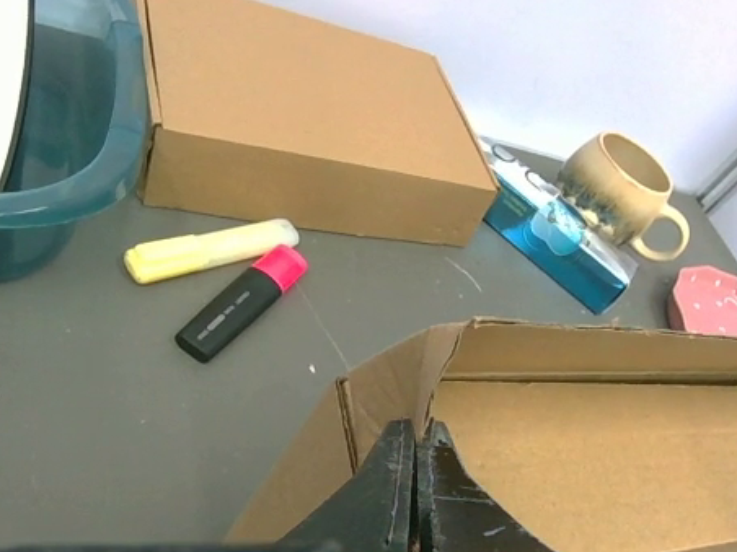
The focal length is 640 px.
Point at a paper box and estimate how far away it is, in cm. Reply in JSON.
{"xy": [651, 448], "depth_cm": 22.7}
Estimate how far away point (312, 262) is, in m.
0.454
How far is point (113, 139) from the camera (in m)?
0.322
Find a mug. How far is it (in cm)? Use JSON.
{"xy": [615, 183], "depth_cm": 56.6}
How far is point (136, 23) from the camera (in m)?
0.384
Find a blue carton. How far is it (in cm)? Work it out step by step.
Position in the image: (530, 215)
Opposite edges: (521, 251), (565, 200)
Apparent size = √((565 − 521)² + (251 − 200)²) = 67 px
Physical size ≈ 5.9 cm
Distance = focal length × physical size ÷ apparent size = 640 × 5.9 ÷ 67 = 56.4 cm
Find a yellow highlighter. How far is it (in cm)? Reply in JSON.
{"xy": [154, 261], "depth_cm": 37.5}
